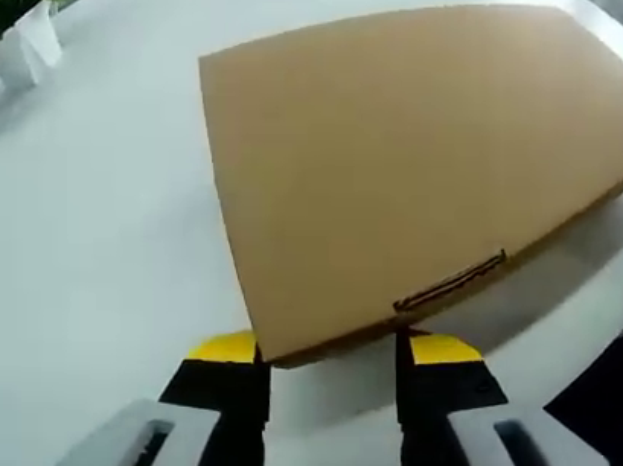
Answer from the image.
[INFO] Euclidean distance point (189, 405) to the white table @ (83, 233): 22.9 cm
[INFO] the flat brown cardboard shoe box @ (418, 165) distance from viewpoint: 11.3 cm
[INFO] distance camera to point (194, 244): 21.0 cm
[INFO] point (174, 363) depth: 17.6 cm
